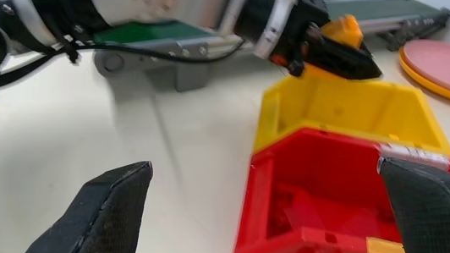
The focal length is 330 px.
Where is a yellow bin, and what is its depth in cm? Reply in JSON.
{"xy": [381, 111], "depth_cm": 38.8}
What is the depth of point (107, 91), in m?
0.422
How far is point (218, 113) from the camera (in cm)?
42.0
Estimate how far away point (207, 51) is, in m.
0.425
